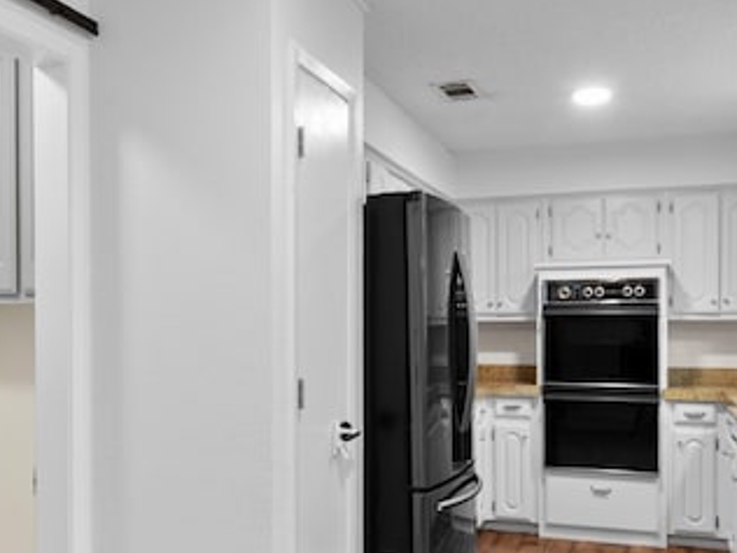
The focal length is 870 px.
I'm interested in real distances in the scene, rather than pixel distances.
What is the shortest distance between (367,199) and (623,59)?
155cm

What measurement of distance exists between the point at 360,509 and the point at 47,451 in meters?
1.15

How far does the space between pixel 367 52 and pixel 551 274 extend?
7.72 feet

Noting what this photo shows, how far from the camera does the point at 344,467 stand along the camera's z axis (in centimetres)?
295

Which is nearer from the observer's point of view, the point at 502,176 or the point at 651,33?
the point at 651,33

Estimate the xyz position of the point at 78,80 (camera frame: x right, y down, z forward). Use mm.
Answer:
(-868, -582, 2581)

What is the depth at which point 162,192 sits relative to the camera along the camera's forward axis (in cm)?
253

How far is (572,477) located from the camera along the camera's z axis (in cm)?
535

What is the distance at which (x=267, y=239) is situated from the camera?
2.43m

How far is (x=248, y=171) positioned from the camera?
2.46 m

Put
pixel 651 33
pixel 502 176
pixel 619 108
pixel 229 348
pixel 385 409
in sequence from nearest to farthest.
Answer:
pixel 229 348 → pixel 385 409 → pixel 651 33 → pixel 619 108 → pixel 502 176

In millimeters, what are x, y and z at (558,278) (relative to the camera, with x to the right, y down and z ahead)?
(1183, 24, 5546)

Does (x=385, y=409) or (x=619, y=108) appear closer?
(x=385, y=409)

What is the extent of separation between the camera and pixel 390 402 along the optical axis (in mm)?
3108

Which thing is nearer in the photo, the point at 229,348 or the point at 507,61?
the point at 229,348

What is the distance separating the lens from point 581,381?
5408mm

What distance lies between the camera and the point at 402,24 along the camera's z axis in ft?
11.6

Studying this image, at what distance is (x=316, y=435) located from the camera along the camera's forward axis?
8.94 ft

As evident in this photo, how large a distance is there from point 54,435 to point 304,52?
4.52 feet

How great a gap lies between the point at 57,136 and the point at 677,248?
4.20m

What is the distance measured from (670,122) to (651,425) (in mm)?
1770

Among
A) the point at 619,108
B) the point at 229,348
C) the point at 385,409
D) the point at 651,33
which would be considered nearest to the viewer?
the point at 229,348

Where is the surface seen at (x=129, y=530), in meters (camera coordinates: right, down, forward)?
(-0.71, 0.76, 2.49)
